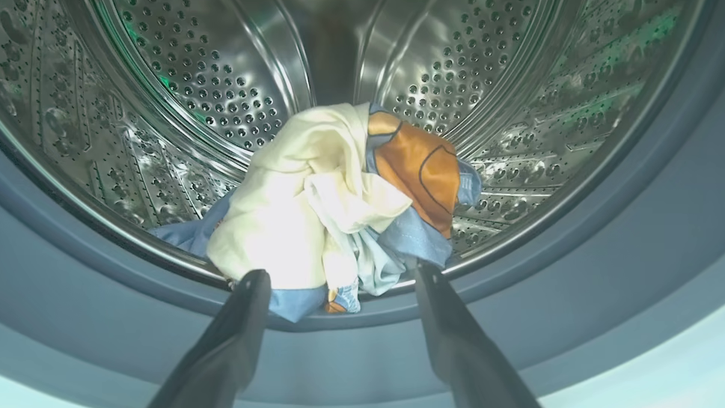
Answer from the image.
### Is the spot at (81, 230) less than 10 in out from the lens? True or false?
true

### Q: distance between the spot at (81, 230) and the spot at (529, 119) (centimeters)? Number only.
40.1

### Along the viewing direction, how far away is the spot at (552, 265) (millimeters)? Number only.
176

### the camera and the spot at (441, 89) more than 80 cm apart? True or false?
false

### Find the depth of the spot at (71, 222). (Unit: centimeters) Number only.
15.9

